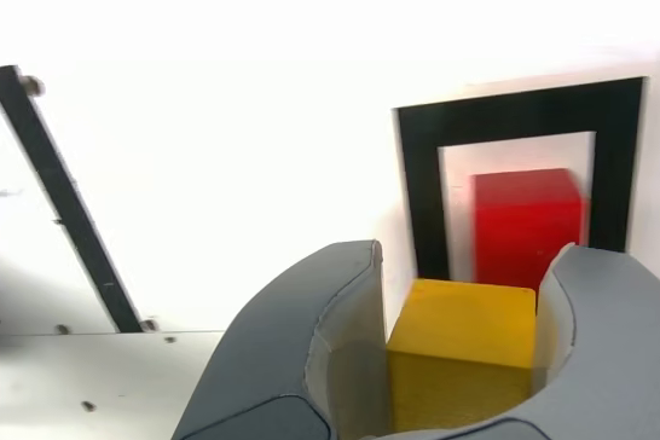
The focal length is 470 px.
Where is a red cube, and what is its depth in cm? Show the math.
Position in the image: (530, 227)
Endpoints: (474, 230), (585, 228)
Apparent size = sqrt((585 - 474)^2 + (230 - 228)^2) = 111 px
Actual size ≈ 4.0 cm
Depth = focal length * actual size / apparent size = 470 * 4.0 / 111 = 16.9 cm
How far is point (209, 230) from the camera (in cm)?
24.3
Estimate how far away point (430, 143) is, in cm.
20.3
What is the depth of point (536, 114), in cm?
19.0
